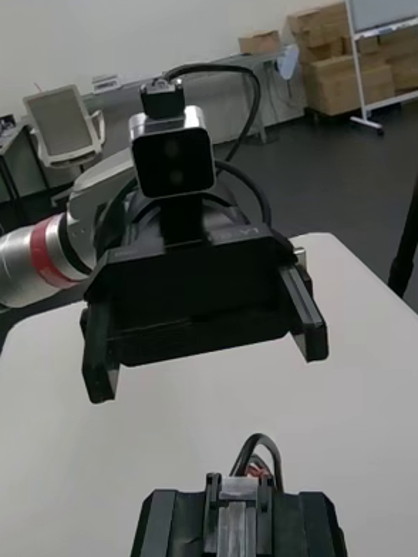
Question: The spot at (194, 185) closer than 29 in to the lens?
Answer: yes

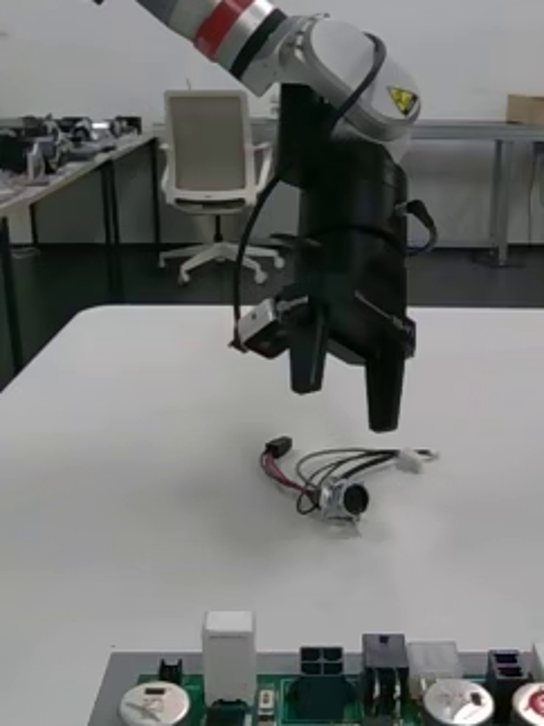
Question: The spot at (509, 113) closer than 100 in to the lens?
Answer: no

